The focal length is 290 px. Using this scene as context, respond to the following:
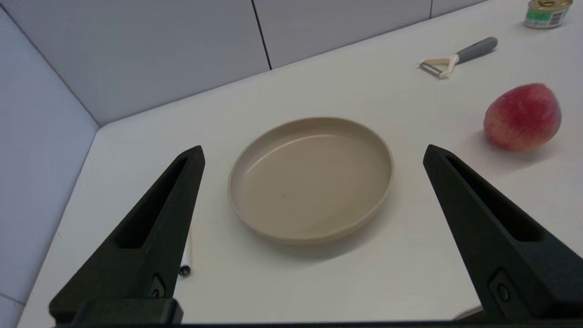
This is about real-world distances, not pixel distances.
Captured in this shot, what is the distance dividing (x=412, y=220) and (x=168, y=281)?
0.294 metres

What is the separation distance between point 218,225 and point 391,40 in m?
0.559

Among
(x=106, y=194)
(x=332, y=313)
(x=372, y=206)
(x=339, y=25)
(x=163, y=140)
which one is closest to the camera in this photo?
(x=332, y=313)

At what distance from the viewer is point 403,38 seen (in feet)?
2.154

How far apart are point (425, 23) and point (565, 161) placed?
0.492m

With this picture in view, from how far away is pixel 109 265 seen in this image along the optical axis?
0.067 metres

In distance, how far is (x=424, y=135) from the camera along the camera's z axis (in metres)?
0.415

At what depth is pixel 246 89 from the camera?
634 millimetres

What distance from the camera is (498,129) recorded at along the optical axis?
0.344 meters

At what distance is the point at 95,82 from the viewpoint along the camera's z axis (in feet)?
1.913

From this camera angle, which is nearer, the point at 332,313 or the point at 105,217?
the point at 332,313

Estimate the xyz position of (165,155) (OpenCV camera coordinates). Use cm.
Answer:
(-23.1, -2.3, 51.9)

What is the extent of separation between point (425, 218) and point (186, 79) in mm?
546

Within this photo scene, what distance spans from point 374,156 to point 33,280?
1.561 ft

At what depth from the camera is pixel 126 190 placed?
0.470m

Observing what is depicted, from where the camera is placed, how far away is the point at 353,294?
0.919 feet

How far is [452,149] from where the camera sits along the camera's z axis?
0.385m

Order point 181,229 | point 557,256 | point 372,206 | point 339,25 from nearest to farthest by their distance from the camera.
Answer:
point 557,256
point 181,229
point 372,206
point 339,25

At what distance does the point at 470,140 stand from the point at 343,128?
0.558ft

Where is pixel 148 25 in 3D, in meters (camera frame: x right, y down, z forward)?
(-0.276, -0.268, 0.546)

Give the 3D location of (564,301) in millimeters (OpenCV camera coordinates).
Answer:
(56, 28, 61)

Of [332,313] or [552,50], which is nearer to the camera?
[332,313]

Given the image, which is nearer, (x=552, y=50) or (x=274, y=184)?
(x=274, y=184)
